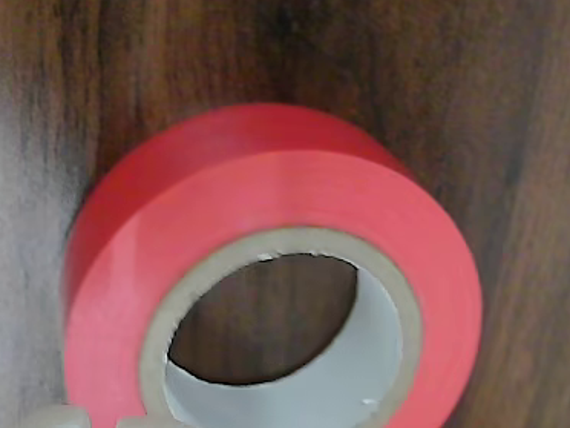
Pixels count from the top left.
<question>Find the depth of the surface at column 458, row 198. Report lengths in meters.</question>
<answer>0.184</answer>
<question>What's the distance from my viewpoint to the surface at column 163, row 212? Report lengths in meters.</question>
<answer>0.125</answer>
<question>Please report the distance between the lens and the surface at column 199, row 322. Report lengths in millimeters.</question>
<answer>172</answer>
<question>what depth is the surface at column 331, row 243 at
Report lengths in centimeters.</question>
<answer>13.6</answer>
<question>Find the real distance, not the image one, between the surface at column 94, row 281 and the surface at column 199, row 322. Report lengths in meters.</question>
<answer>0.050</answer>
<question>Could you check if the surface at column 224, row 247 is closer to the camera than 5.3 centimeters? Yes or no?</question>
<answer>No.</answer>
